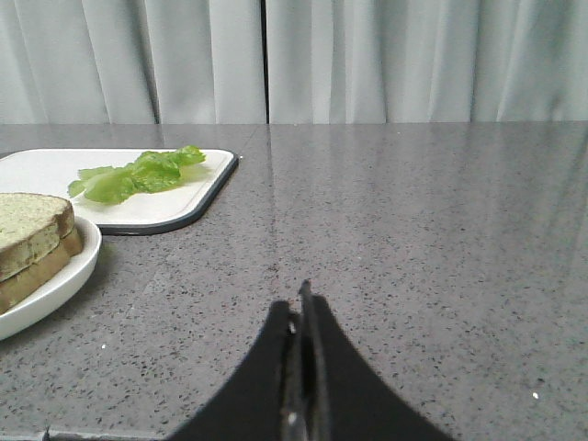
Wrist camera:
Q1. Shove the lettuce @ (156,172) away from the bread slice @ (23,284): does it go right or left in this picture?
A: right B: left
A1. A

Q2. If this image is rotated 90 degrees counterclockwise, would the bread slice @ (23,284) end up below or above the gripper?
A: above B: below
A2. B

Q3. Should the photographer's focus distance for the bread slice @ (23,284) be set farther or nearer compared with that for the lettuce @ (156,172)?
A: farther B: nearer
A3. B

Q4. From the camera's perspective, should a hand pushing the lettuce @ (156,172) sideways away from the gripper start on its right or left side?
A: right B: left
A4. A

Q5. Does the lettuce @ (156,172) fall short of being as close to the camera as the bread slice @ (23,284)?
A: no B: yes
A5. B

